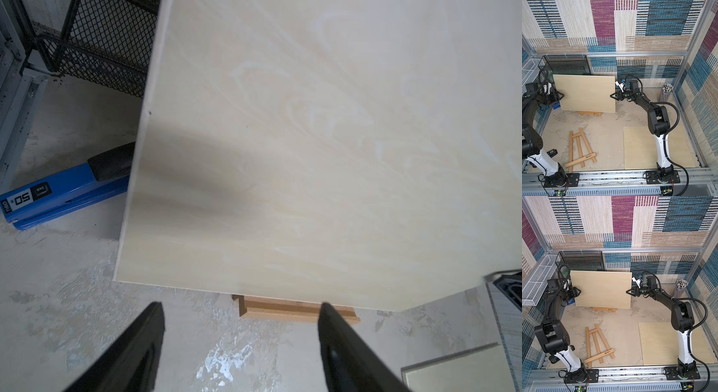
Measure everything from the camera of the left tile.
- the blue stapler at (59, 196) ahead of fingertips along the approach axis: 5 in.
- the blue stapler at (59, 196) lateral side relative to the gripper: Left.
